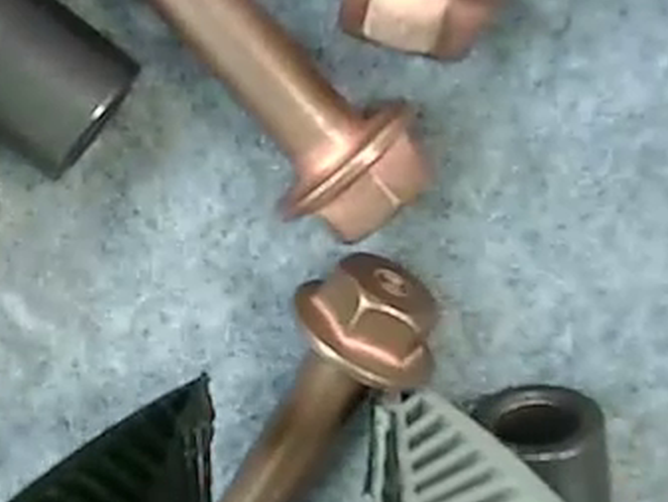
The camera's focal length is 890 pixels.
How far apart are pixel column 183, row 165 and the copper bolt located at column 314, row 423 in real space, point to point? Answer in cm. Around 3.9 centimetres.
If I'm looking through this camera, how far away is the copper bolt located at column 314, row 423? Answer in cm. Around 12.3 centimetres.
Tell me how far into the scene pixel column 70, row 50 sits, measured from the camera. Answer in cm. Around 9.8 centimetres.
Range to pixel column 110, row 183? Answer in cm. Around 11.6 centimetres.
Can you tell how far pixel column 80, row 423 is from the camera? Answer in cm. Around 13.0 centimetres.
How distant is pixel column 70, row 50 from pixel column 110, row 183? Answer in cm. Around 2.3 centimetres.
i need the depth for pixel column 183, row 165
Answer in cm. Around 11.6 centimetres.
